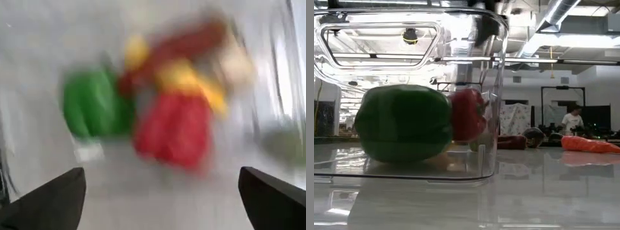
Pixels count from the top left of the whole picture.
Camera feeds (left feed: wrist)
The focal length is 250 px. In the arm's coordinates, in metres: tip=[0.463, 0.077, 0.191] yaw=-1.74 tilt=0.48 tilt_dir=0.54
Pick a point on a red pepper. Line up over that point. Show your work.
Red pepper: pixel (175, 132)
Going straight down, the gripper lands at: (190, 159)
Offset right in the image ≈ -0.012 m
Offset up in the image ≈ 0.022 m
Image right, in the arm's axes = (cos(yaw), sin(yaw)) = (cos(-1.74), sin(-1.74)) = (-0.168, -0.986)
Image up, in the arm's axes = (-sin(yaw), cos(yaw)) = (0.986, -0.168)
Move = offset right · image right + offset up · image up = -0.012 · (-0.168, -0.986) + 0.022 · (0.986, -0.168) = (0.024, 0.008) m
Goal = tip + move = (0.463, 0.077) + (0.024, 0.008) = (0.487, 0.085) m
Length of the move = √(0.024² + 0.008²) = 0.025 m
Already lined up (within 0.02 m)? 0.025 ≥ 0.02, so no
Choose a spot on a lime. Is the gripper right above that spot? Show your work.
Lime: pixel (292, 143)
Going straight down, the gripper lands at: (190, 159)
Offset right in the image ≈ 0.093 m
Offset up in the image ≈ 0.012 m
Image right, in the arm's axes = (cos(yaw), sin(yaw)) = (cos(-1.74), sin(-1.74)) = (-0.168, -0.986)
Image up, in the arm's axes = (-sin(yaw), cos(yaw)) = (0.986, -0.168)
Move = offset right · image right + offset up · image up = 0.093 · (-0.168, -0.986) + 0.012 · (0.986, -0.168) = (-0.004, -0.094) m
Goal = tip + move = (0.463, 0.077) + (-0.004, -0.094) = (0.459, -0.017) m
Length of the move = √((-0.004)² + (-0.094)²) = 0.094 m
Lined up (within 0.02 m)? 0.094 ≥ 0.02, so no
